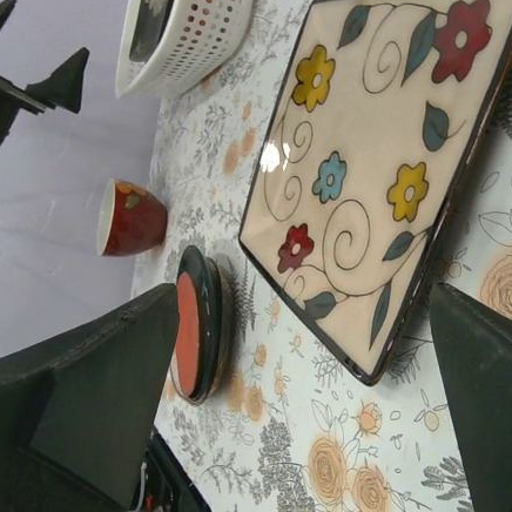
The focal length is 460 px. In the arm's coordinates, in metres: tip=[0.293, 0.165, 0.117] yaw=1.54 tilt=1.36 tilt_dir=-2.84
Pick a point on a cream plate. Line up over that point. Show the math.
Cream plate: pixel (389, 148)
Spot straight below the gripper: (502, 318)
Gap right in the image ≈ -0.052 m
Gap up in the image ≈ 0.103 m
Image right, in the arm's axes = (cos(yaw), sin(yaw)) = (cos(1.54), sin(1.54)) = (0.031, 1.000)
Image up, in the arm's axes = (-sin(yaw), cos(yaw)) = (-1.000, 0.031)
Move = gap right × image right + gap up × image up = -0.052 × (0.031, 1.000) + 0.103 × (-1.000, 0.031) = (-0.105, -0.049) m
New position = tip + move = (0.293, 0.165) + (-0.105, -0.049) = (0.188, 0.116) m
Length of the move = √((-0.105)² + (-0.049)²) = 0.116 m
Lined up before moving (within 0.02 m)? 0.116 ≥ 0.02, so no
